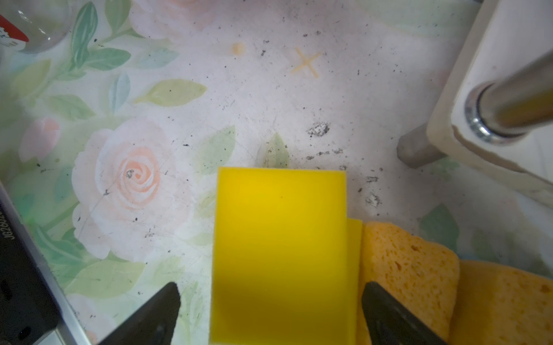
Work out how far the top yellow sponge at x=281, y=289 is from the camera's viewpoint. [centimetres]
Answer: 9.9
